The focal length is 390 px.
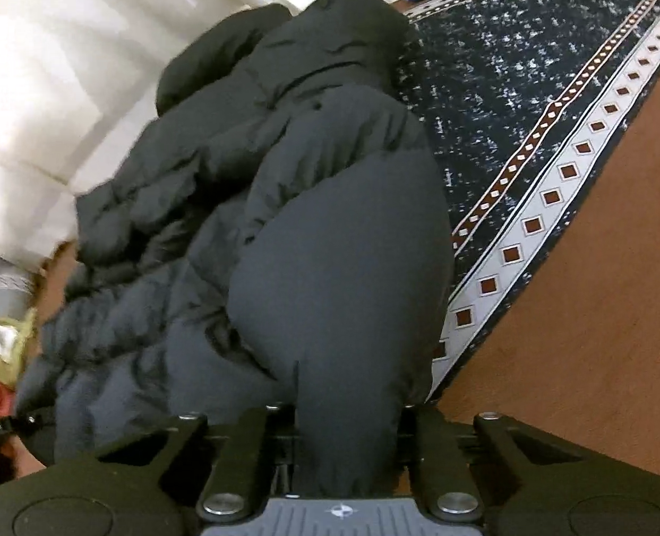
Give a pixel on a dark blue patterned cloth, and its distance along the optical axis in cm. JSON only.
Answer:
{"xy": [543, 107], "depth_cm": 21.2}

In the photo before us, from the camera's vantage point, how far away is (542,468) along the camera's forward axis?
0.058 m

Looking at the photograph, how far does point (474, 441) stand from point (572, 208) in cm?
15.0

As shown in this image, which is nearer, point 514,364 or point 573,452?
point 573,452

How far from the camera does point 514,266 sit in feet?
0.583

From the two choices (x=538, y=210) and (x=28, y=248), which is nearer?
(x=538, y=210)

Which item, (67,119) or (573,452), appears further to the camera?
(67,119)

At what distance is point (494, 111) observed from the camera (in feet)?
0.770

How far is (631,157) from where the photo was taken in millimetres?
160

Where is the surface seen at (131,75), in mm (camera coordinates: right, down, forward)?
(-336, -336, 551)

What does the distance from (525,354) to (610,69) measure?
0.208 m

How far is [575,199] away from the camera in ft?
0.566

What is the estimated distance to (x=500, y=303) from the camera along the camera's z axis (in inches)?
6.82

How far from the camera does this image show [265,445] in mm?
78

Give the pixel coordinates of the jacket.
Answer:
(277, 203)

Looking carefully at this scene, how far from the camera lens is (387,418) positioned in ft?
0.299

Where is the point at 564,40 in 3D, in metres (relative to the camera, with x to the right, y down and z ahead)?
(0.178, -0.181, 0.225)

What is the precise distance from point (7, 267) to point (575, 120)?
1354mm

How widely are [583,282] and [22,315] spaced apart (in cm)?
122.0
